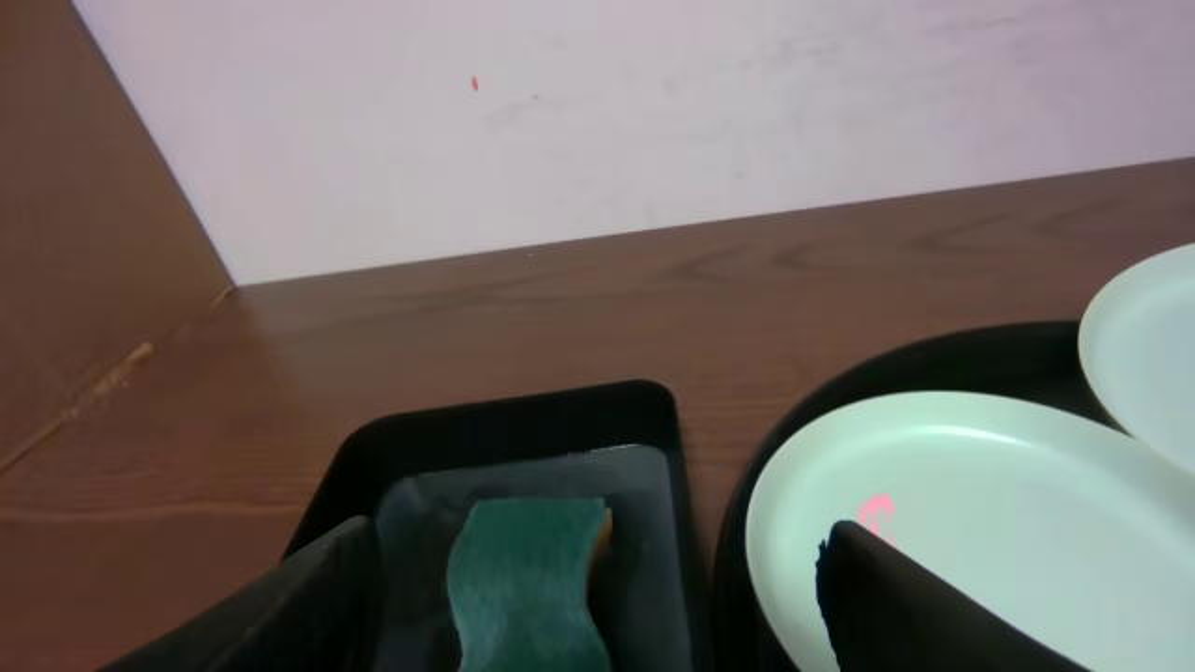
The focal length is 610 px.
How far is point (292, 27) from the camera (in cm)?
52.3
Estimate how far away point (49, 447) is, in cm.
48.1
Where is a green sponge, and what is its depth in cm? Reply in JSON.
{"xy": [529, 542], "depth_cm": 26.7}
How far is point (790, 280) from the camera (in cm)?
47.4
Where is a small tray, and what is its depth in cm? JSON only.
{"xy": [1014, 361], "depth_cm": 33.4}
